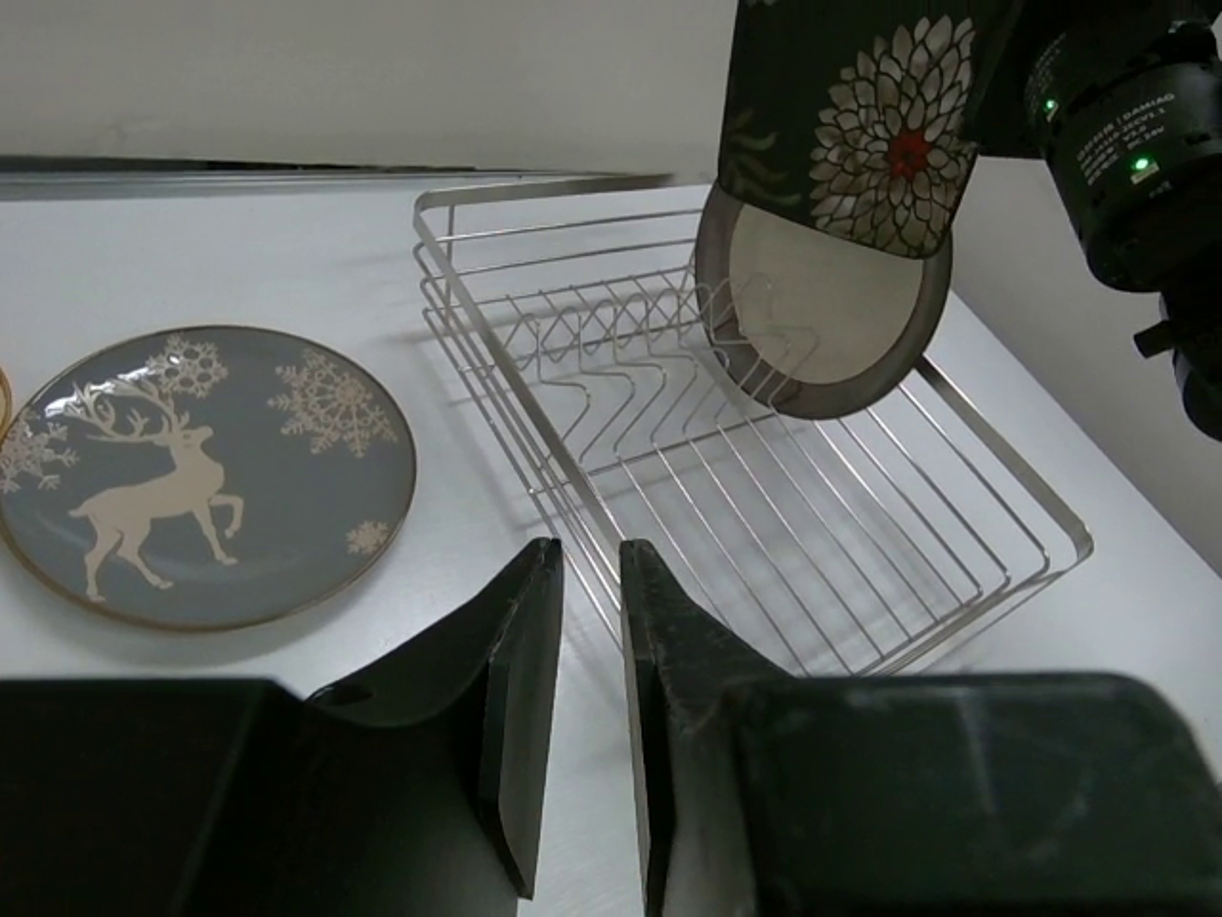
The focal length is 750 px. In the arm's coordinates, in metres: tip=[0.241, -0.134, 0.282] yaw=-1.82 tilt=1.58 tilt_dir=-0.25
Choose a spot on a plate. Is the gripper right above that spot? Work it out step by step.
Plate: pixel (205, 478)
Going straight down, the gripper lands at: (438, 854)
Offset right in the picture: about -0.159 m
Offset up in the picture: about 0.184 m
Picture right, in the arm's axes = (cos(yaw), sin(yaw)) = (cos(-1.82), sin(-1.82)) = (-0.247, -0.969)
Picture up, in the arm's axes = (-sin(yaw), cos(yaw)) = (0.969, -0.247)
Move = offset right * picture right + offset up * picture up = -0.159 * (-0.247, -0.969) + 0.184 * (0.969, -0.247) = (0.218, 0.109) m
Goal = tip + move = (0.241, -0.134) + (0.218, 0.109) = (0.459, -0.025) m
Length of the move = sqrt(0.218^2 + 0.109^2) = 0.244 m
Lined up (within 0.02 m)? 0.244 >= 0.02, so no
